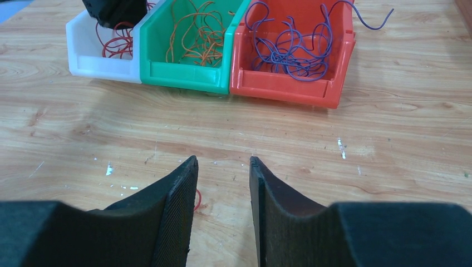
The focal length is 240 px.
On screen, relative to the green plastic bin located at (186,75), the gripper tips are lower.
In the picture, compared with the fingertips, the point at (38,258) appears lower.
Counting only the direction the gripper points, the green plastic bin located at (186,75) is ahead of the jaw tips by 158 mm.
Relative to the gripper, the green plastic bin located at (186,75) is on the left.
